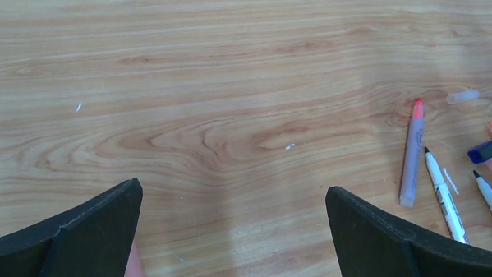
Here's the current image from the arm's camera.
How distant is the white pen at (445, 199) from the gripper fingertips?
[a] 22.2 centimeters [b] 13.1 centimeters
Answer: a
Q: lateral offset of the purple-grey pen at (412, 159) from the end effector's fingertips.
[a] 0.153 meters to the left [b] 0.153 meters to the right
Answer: b
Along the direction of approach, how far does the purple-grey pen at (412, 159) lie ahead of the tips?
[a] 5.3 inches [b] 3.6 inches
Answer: b
